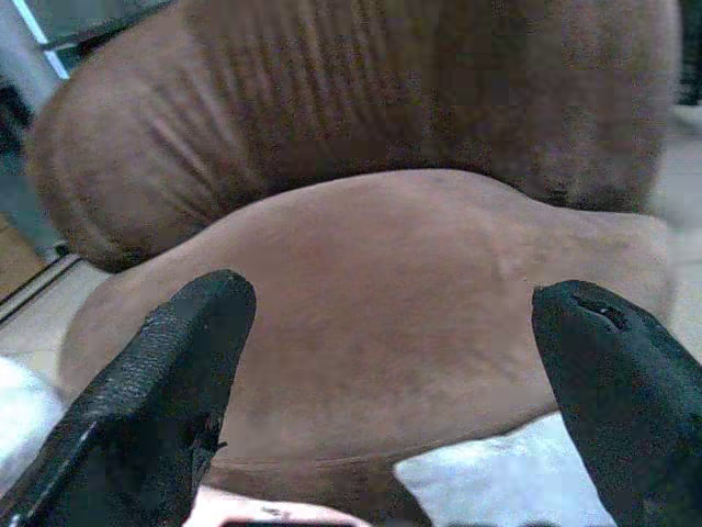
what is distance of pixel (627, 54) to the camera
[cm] The picture puts pixel (627, 54) at a depth of 41.9 centimeters.
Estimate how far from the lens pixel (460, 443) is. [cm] In camera coordinates, pixel (460, 443) has a depth of 33.9 centimeters.
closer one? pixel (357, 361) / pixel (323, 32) Comparing pixel (357, 361) and pixel (323, 32), the smaller distance from the camera belongs to pixel (357, 361).
